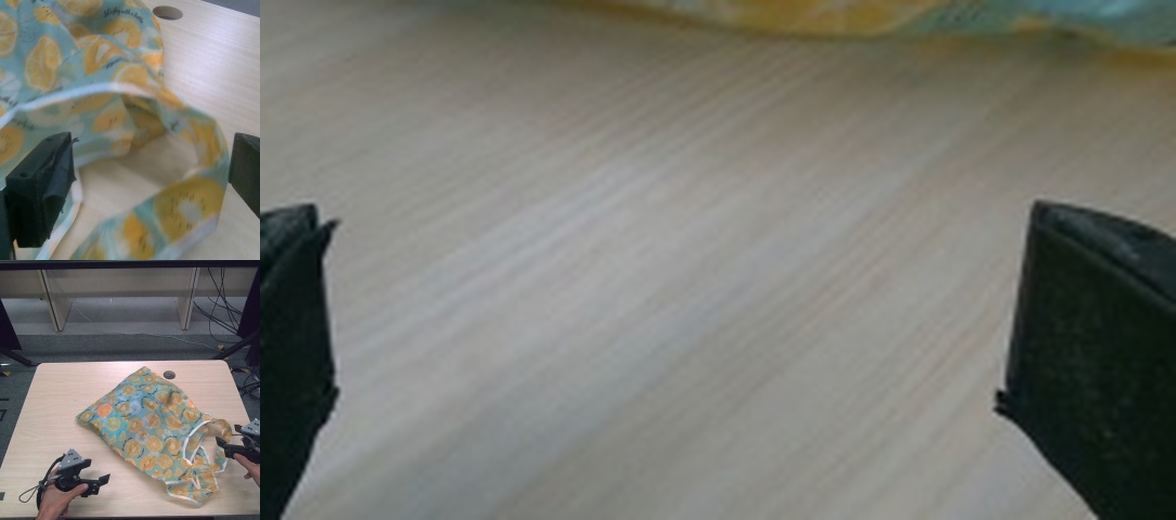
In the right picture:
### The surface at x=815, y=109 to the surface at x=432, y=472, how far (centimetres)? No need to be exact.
11

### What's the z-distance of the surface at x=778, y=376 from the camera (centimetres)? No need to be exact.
15

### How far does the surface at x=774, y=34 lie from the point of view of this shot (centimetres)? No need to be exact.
20

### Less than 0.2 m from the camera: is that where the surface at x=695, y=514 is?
Yes

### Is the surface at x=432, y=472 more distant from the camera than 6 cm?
Yes

